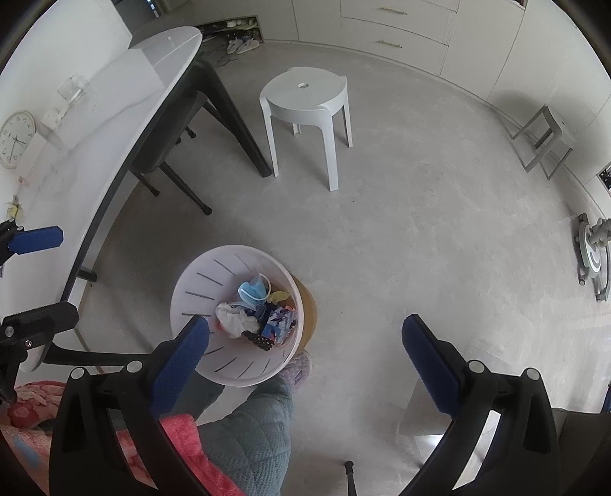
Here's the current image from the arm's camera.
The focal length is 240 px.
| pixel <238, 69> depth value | 1.41 m |
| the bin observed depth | 0.45 m |
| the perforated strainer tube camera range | not in frame |
